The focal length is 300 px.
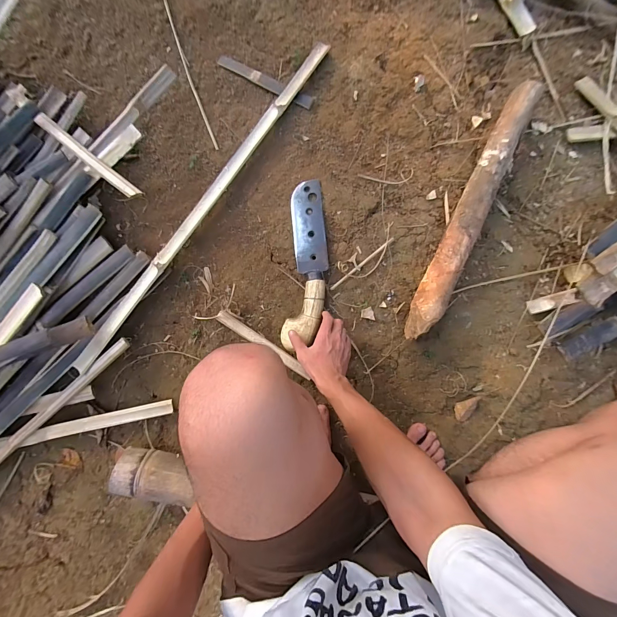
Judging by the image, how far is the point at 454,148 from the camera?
0.70 metres

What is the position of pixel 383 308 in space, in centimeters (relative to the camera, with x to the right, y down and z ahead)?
(16.9, -0.1, 67.2)

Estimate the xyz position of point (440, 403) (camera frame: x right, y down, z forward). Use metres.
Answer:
(0.295, 0.212, 0.665)

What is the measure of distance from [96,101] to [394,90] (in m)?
0.70

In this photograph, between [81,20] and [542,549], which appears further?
[81,20]

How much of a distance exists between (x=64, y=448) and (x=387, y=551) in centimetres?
70.8

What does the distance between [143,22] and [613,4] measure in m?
1.11

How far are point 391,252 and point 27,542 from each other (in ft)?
3.47

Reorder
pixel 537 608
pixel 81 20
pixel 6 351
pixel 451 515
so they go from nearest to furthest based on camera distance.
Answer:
pixel 537 608 → pixel 451 515 → pixel 6 351 → pixel 81 20

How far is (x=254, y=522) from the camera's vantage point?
0.26 m

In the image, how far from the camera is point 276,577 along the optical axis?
335 millimetres

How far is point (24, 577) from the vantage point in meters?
0.68

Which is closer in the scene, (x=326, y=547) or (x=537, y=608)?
(x=537, y=608)

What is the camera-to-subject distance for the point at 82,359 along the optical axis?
0.62m

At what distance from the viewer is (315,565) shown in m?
0.35

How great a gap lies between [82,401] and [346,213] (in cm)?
70.8

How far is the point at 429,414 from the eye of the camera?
0.67 meters

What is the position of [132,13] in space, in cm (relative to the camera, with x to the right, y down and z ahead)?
(-42.1, -70.6, 71.2)

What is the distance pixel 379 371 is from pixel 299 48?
773mm

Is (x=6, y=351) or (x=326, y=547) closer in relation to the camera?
(x=326, y=547)

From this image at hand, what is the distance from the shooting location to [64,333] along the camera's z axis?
1.918 feet

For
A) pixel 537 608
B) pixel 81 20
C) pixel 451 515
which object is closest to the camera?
pixel 537 608

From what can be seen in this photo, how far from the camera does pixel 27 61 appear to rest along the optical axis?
2.289ft
